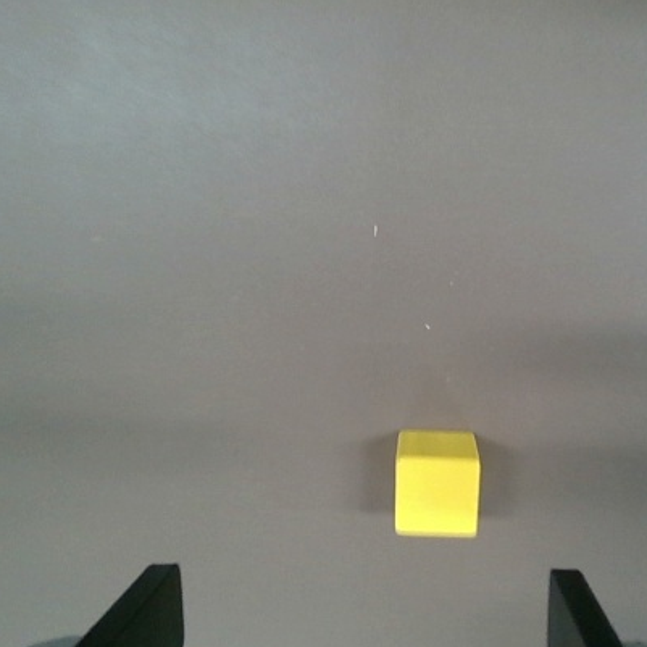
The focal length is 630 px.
The distance from the fingertips to the yellow block is 200 mm.
